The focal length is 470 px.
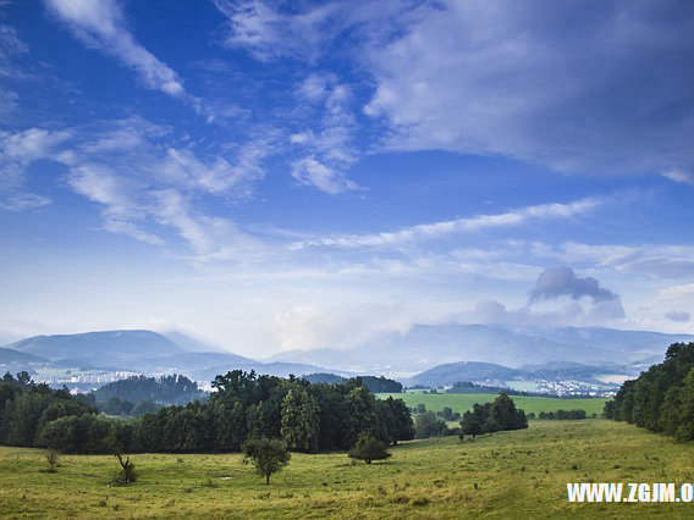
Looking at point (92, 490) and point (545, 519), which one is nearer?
point (545, 519)

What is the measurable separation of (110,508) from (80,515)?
2609 mm

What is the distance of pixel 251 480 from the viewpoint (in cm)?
5061

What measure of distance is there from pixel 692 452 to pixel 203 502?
5037cm

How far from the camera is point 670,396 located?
6899 cm

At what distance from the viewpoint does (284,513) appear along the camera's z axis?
103 ft

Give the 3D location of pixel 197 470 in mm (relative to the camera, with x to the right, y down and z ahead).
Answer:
(-17945, 25305, 56291)

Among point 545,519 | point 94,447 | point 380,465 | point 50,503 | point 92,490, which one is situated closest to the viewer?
point 545,519

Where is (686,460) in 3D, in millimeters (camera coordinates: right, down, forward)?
(32507, 19285, 44609)

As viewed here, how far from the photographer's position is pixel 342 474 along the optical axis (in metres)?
52.6

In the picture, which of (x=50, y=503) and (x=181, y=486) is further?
(x=181, y=486)

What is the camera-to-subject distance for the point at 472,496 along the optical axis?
109 ft

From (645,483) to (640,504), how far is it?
5710 millimetres

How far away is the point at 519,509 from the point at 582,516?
3.66 m

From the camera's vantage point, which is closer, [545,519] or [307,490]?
[545,519]

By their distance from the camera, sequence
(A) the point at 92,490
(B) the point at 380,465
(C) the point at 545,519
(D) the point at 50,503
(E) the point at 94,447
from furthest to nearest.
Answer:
1. (E) the point at 94,447
2. (B) the point at 380,465
3. (A) the point at 92,490
4. (D) the point at 50,503
5. (C) the point at 545,519

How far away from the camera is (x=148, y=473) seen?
5317 centimetres

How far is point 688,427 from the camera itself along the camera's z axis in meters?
57.7

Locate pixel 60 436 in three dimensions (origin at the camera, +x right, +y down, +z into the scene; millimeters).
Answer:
(-48604, 29991, 79816)

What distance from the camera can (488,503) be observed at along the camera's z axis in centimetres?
3109

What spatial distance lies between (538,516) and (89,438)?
255 ft

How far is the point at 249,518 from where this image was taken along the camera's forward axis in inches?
1191

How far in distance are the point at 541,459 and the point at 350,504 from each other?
29.4 meters
